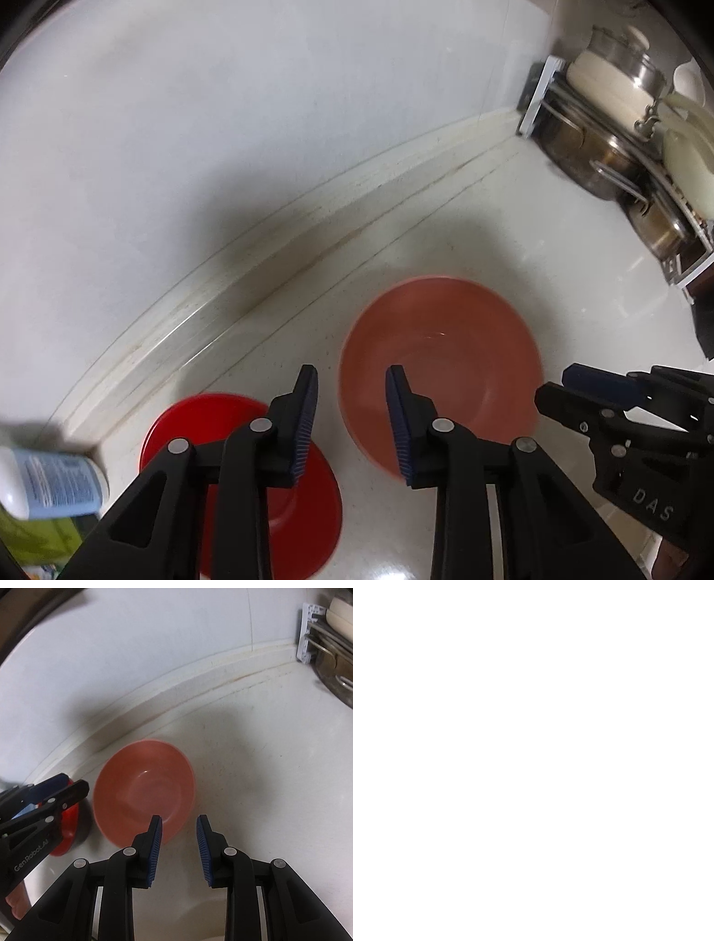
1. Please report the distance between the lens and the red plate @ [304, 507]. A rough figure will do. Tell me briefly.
It's roughly 13 centimetres from the lens.
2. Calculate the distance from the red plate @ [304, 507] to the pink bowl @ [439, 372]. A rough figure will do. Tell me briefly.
Straight line: 12 centimetres.
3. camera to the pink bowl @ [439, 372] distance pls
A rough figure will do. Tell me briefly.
Maybe 18 centimetres.
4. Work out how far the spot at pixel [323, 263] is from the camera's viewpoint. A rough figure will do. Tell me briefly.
The spot at pixel [323, 263] sits about 23 centimetres away.
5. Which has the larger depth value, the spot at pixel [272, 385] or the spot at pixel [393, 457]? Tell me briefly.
The spot at pixel [272, 385] is the farther one.
